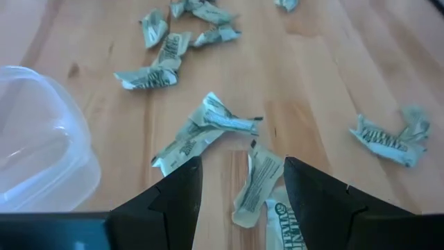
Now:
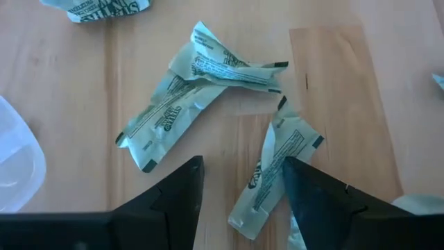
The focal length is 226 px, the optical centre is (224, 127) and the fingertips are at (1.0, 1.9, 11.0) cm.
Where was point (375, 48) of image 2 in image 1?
[317, 113]
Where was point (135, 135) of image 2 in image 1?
[166, 157]
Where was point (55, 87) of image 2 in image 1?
[109, 127]
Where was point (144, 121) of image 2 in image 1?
[172, 149]
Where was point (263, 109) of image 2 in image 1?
[248, 147]
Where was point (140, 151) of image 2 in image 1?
[168, 167]
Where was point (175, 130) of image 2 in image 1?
[191, 155]
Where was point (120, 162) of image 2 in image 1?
[150, 177]
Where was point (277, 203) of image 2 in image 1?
[260, 207]
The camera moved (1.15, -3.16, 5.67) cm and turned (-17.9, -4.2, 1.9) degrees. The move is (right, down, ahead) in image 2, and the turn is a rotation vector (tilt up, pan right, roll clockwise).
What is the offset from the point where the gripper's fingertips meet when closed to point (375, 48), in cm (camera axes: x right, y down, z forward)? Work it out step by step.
Match in image 1: (317, 113)
Lens distortion: small
Corrected for the turn = (317, 113) rotated by (17.9, 4.2, -1.9) degrees = (343, 32)
Disparity in x = 343 - 375 = -32 px
Pixels from centre = 343 - 224 = 119 px
Depth = (focal length · move right - pixels from centre · move ahead) / disparity = (226 · 1.15 - 119 · 5.67) / (-32) = (259.9 - 674.73) / (-32) = -414.83 / (-32) = 13.0 cm
Right of the camera ≈ 8.9 cm
Down from the camera ≈ -4.6 cm
Offset = (right, down, depth) - fingertips = (8.9, -4.6, 13.0) - (1.0, 1.9, 11.0) = (7.9, -6.5, 2.0) cm
Would closing now pinch that exact spot? no
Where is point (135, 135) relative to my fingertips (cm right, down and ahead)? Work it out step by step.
Match in image 1: (166, 157)
Lens distortion: small
Corrected for the turn = (166, 157) rotated by (17.9, 4.2, -1.9) degrees = (183, 87)
Disparity in x = 183 - 135 = 48 px
Pixels from centre = 183 - 224 = -41 px
Depth = (focal length · move right - pixels from centre · move ahead) / disparity = (226 · 1.15 - (-41) · 5.67) / 48 = (259.9 - (-232.47)) / 48 = 492.37 / 48 = 10.3 cm
Right of the camera = (x - centre x) · depth / focal length = (135 - 224) · 10.3 / 226 = -4.1 cm
Down from the camera = (y - centre y) · depth / focal length = (135 - 127) · 10.3 / 226 = 0.4 cm
Offset = (right, down, depth) - fingertips = (-4.1, 0.4, 10.3) - (1.0, 1.9, 11.0) = (-5.1, -1.5, -0.7) cm
Would closing now pinch that exact spot? no
